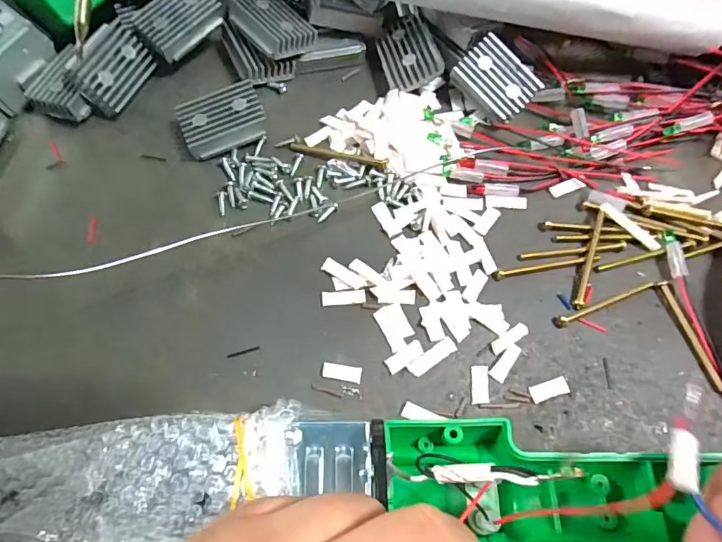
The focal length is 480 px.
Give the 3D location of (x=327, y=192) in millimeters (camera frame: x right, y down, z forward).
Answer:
(-19, -43, 260)

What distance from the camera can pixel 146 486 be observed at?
0.570 feet

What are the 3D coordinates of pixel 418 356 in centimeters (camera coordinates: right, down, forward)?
(2.7, 4.0, 22.5)

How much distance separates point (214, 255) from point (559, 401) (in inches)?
7.11

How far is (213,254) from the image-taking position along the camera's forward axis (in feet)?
0.79

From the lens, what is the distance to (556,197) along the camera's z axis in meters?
0.27

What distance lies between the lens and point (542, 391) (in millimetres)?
223

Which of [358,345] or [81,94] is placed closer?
[358,345]

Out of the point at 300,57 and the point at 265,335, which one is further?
the point at 300,57

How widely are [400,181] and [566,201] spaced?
0.305ft

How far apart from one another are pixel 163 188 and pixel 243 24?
0.348 ft

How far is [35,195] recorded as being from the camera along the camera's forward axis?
0.823 feet

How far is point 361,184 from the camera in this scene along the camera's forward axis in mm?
263

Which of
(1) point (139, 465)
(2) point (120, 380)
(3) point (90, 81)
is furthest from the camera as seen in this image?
(3) point (90, 81)

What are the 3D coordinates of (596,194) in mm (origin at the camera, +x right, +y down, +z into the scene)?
(129, -42, 266)

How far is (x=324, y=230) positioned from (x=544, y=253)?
11.7 cm

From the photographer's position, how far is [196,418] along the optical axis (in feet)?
0.62

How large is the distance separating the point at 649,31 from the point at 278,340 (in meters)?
0.27

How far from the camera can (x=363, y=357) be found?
223 millimetres

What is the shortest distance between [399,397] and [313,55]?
0.21m

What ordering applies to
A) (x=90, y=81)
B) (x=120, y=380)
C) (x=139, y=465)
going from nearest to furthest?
(x=139, y=465)
(x=120, y=380)
(x=90, y=81)

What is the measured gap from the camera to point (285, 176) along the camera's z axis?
0.26 meters

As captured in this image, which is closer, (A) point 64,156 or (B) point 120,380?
(B) point 120,380
